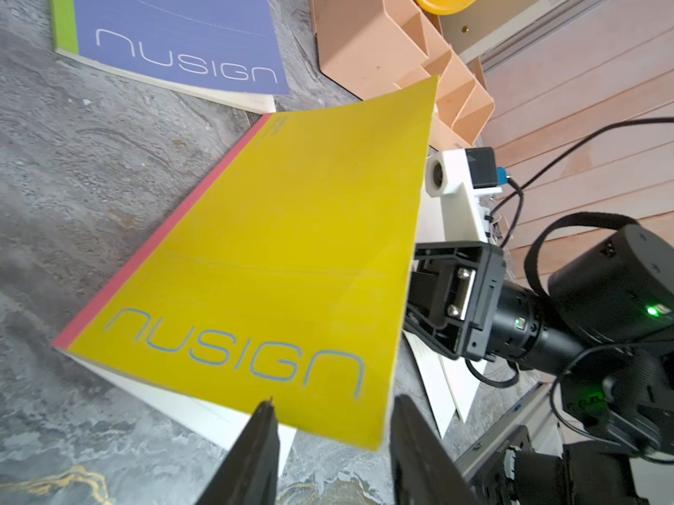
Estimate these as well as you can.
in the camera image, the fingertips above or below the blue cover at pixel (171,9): below
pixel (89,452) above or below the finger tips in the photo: below
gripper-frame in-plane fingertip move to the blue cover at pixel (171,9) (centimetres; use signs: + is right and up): [-12.0, 12.2]
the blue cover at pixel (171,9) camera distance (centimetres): 22.9
